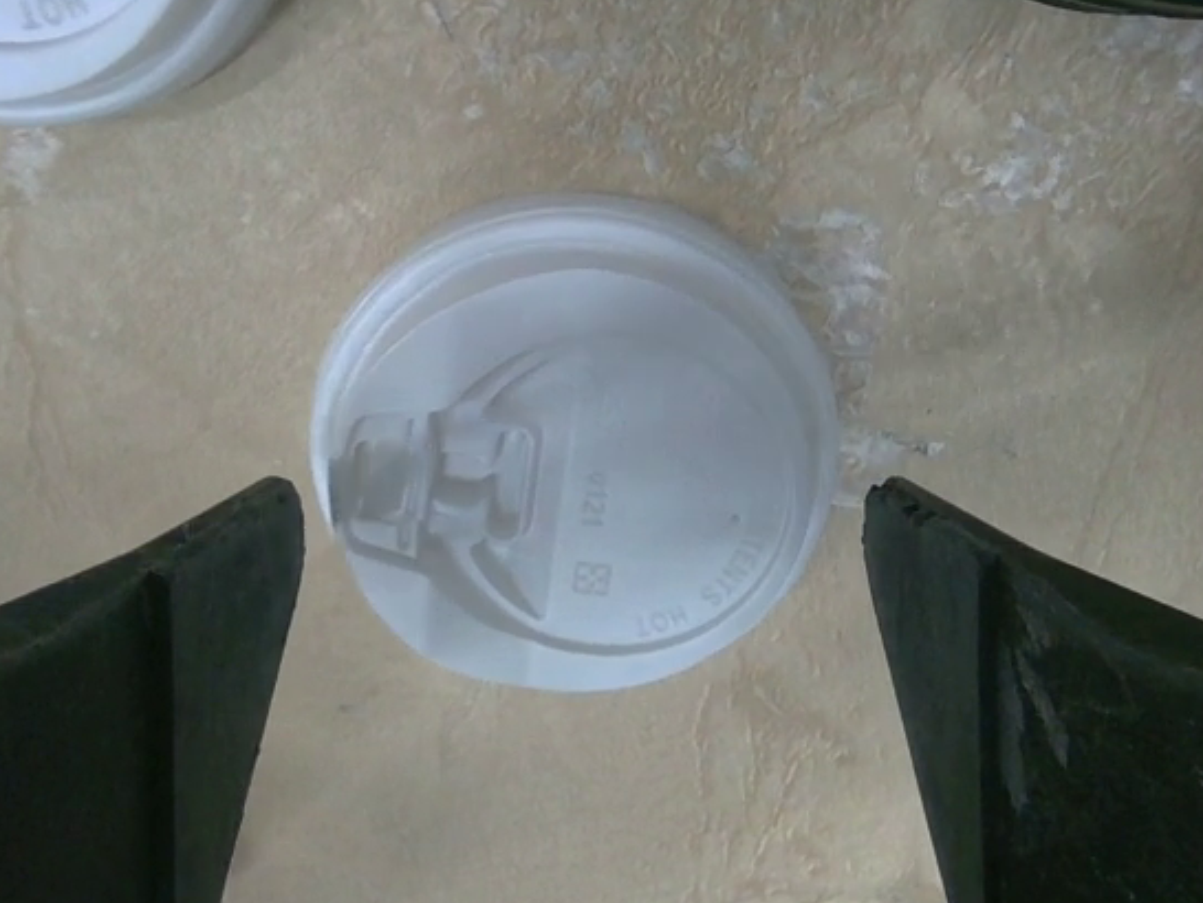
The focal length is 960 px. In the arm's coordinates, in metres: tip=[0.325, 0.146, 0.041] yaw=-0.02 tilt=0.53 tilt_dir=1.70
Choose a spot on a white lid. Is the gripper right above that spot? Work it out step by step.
White lid: at (578, 428)
Spot straight below the gripper: (582, 497)
Offset right in the image: about 0.000 m
Offset up in the image: about 0.012 m
Image right, in the arm's axes = (cos(yaw), sin(yaw)) = (cos(-0.02), sin(-0.02)) = (1.000, -0.020)
Image up, in the arm's axes = (-sin(yaw), cos(yaw)) = (0.020, 1.000)
Move = offset right * image right + offset up * image up = 0.000 * (1.000, -0.020) + 0.012 * (0.020, 1.000) = (0.000, 0.012) m
Target = tip + move = (0.325, 0.146) + (0.000, 0.012) = (0.325, 0.158) m
Length of the move = sqrt(0.000^2 + 0.012^2) = 0.012 m
Lined up (within 0.02 m)? 0.012 < 0.02, so yes
